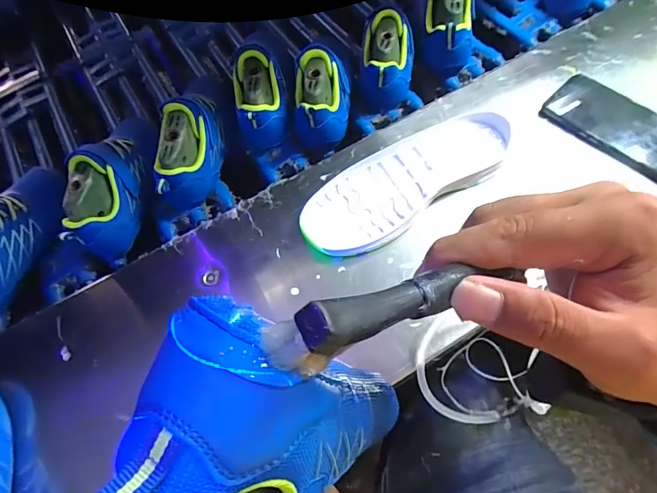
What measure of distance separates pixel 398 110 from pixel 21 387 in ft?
1.688

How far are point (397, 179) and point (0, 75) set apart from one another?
24.95 inches

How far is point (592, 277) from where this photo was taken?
0.531ft

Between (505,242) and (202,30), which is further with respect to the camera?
(202,30)

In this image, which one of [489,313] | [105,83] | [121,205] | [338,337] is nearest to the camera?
[338,337]

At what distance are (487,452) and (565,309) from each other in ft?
1.149

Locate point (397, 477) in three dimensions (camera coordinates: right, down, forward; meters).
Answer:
(0.078, 0.263, 0.460)

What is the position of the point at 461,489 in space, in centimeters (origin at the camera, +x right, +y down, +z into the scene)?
(13.4, 24.4, 40.5)

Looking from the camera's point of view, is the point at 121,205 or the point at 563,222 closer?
the point at 563,222

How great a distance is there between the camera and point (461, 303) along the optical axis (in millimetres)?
152

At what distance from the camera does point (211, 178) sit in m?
0.474

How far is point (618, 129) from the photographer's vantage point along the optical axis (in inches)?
17.13

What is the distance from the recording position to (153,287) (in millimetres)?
405

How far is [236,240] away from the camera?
420 millimetres

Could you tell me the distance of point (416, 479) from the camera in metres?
0.446

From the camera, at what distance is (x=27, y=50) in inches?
24.49

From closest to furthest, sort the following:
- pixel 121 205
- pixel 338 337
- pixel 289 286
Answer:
1. pixel 338 337
2. pixel 289 286
3. pixel 121 205

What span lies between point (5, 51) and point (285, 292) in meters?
0.620

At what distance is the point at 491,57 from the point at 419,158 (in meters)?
0.242

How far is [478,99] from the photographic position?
0.480 m

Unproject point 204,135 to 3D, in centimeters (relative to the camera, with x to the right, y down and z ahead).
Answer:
(-14.1, -12.5, 45.6)

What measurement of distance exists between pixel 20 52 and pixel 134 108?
0.234 metres

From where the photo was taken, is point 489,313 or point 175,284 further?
point 175,284
